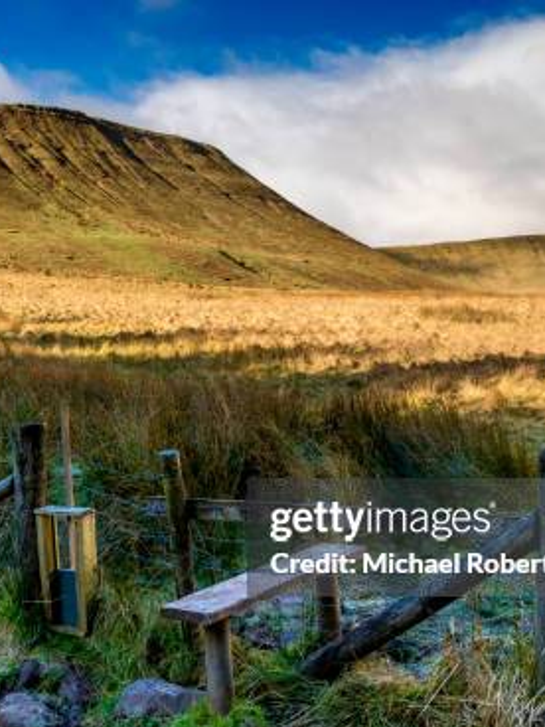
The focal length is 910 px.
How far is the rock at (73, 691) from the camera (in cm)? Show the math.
Edges: (75, 668), (75, 709)
True span ~ 21.4 cm
Span in pixels = 709 - 668 = 41 px
Depth = focal length * true span / span in pixels = 910 * 21.4 / 41 = 475.0 cm
